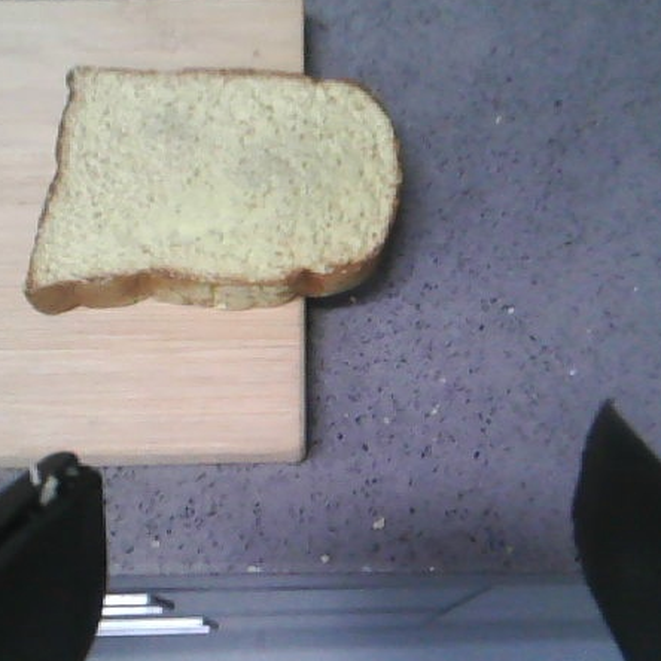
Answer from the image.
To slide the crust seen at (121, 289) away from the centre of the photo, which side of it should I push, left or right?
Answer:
right
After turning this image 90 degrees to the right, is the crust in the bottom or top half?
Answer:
top
